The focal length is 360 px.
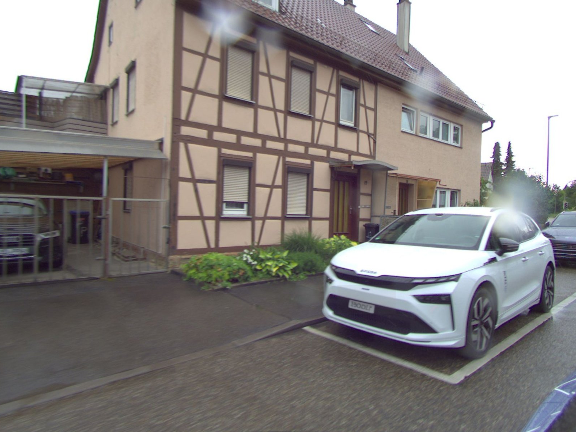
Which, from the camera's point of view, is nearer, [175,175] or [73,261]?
[175,175]

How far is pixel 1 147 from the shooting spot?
582 centimetres

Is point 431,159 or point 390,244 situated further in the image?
point 431,159

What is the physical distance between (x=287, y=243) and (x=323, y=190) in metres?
2.69

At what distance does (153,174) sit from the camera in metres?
8.48

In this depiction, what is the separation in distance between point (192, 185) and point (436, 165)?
34.2ft

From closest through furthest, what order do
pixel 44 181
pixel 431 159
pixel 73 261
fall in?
pixel 73 261 → pixel 44 181 → pixel 431 159

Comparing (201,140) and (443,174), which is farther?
(443,174)

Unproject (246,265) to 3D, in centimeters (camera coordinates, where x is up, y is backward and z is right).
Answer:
(-90, -675, -79)

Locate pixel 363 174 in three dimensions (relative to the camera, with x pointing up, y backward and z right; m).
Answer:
(1.29, -11.60, 2.43)

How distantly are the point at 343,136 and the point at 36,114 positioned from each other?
10473 millimetres

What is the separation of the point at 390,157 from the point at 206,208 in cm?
715

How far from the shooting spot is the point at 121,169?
10.6 metres

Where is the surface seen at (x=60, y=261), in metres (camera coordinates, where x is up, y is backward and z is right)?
(-0.94, -7.47, -4.83)

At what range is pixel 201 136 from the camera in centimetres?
804

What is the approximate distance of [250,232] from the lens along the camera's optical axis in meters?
8.93

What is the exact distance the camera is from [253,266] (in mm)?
7193

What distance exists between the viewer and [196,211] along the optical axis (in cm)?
801

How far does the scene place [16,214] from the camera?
24.0 ft

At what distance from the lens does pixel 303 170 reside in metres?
9.87

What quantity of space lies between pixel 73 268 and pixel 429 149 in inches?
495

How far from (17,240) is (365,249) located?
605 cm

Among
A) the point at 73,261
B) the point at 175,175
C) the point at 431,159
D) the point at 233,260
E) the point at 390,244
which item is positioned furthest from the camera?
the point at 431,159
